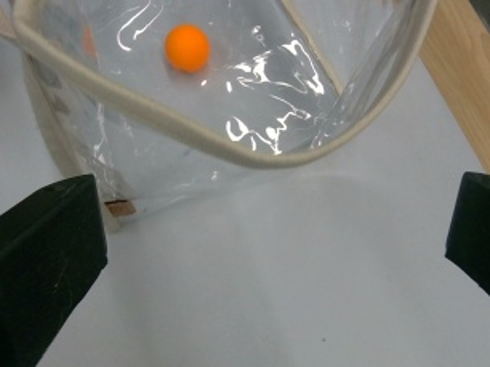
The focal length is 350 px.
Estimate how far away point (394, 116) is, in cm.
33.2
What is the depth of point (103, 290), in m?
0.292
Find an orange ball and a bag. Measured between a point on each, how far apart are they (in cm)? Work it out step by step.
Orange ball: at (186, 44), depth ~ 30.6 cm
Bag: at (309, 96), depth ~ 32.9 cm
Gap across the image ~ 12.0 cm
Depth gap = 32.9 - 30.6 = 2.3 cm
Total distance = sqrt(gap across the image**2 + depth gap**2) = sqrt(12.0**2 + 2.3**2) = 12.2 cm
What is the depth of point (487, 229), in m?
0.078
